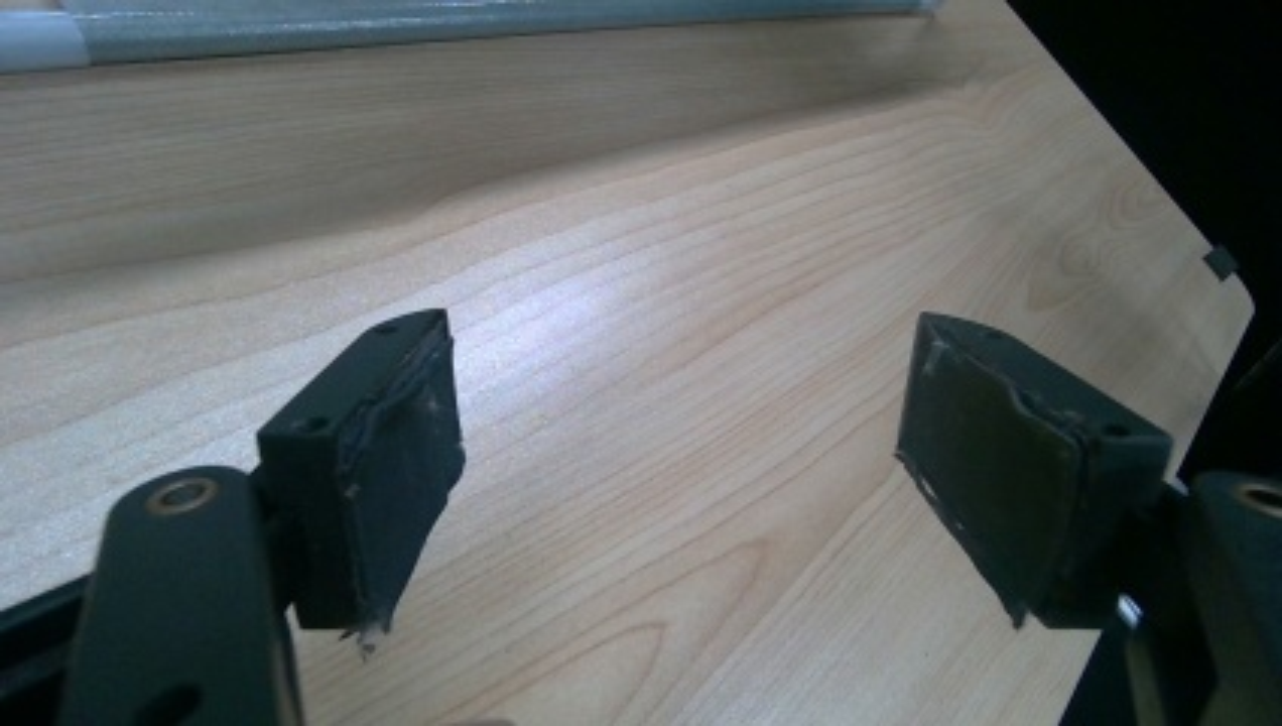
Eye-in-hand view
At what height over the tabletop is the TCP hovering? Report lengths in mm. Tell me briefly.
The drop is 67 millimeters.
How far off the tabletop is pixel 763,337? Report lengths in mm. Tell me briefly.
Its height is 0 millimeters.
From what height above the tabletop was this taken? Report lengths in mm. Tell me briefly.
The camera is at 147 millimeters.
